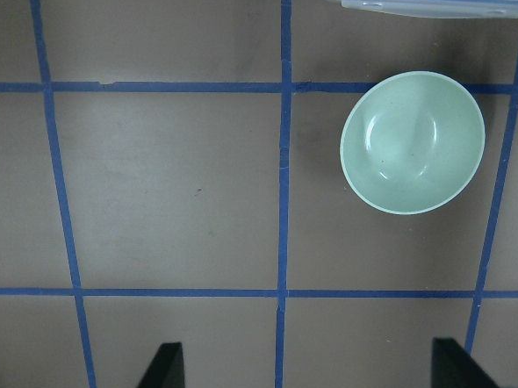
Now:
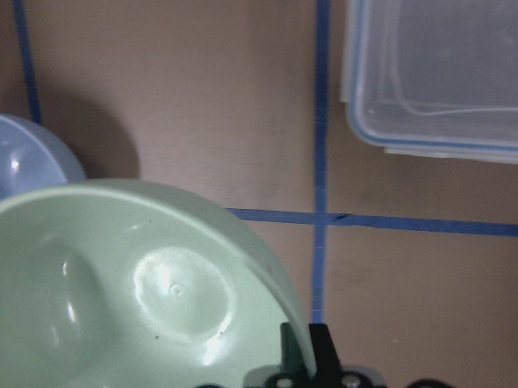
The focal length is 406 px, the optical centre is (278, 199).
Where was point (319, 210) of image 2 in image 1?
[285, 79]
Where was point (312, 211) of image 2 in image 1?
[280, 81]
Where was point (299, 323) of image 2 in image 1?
moved
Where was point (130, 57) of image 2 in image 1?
out of view
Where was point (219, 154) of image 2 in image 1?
[203, 34]
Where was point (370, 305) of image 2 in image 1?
[326, 159]
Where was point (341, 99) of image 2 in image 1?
out of view
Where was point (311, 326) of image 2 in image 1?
on the gripper
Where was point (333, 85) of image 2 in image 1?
out of view
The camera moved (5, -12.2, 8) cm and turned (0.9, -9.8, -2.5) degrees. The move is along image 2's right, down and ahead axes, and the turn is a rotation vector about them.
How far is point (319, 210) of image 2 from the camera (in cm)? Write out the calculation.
In image 1: (285, 79)
Lens distortion: small
Corrected for the turn = (285, 79) rotated by (-0.9, 9.8, 2.5) degrees = (360, 86)
Shift in y = 86 - 210 = -124 px
Pixels from centre = 86 - 199 = -113 px
Depth = (focal length × move down - pixels from centre × move ahead) / shift = (406 × (-12.2) - (-113) × 8) / (-124) = (-4953.2 - (-904)) / (-124) = -4049.2 / (-124) = 32.7 cm
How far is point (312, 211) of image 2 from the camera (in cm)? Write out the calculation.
In image 1: (280, 81)
Lens distortion: small
Corrected for the turn = (280, 81) rotated by (-0.9, 9.8, 2.5) degrees = (355, 88)
Shift in y = 88 - 211 = -123 px
Pixels from centre = 88 - 199 = -111 px
Depth = (focal length × move down - pixels from centre × move ahead) / shift = (406 × (-12.2) - (-111) × 8) / (-123) = (-4953.2 - (-888)) / (-123) = -4065.2 / (-123) = 33.1 cm
